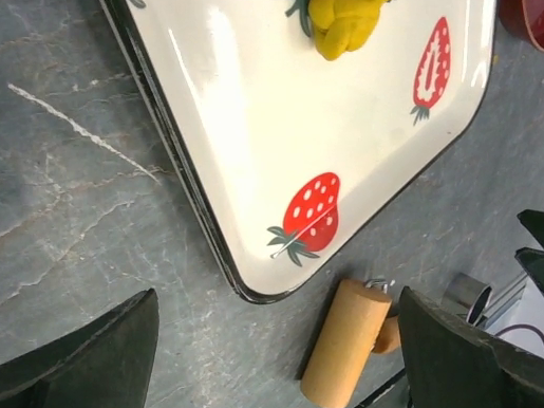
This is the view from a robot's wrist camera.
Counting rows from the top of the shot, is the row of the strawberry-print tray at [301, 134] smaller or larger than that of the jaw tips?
smaller
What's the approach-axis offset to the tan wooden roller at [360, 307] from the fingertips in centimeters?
9.0
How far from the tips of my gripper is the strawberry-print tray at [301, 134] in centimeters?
12.5
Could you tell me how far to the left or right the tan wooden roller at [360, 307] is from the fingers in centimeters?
5.6 to the right
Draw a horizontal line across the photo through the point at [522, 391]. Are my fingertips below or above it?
above
